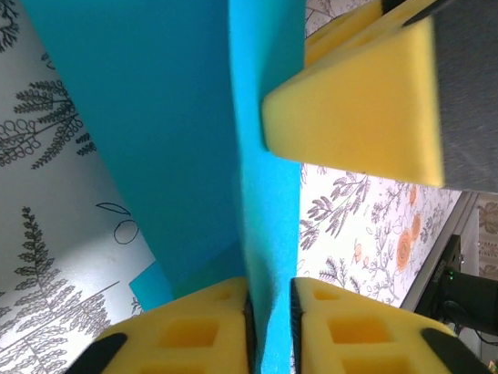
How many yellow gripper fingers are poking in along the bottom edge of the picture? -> Two
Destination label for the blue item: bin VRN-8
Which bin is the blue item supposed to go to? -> Bin VRN-8
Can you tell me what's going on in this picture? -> A bright blue, sheet-like item is seen up close between yellow gripper parts, above a pale surface printed with plants and flowers.
Compute the distance along the gripper's forward axis from the finger tips to the sheet at (145, 80). Report lengths in cm. Digits only. -> 2.3
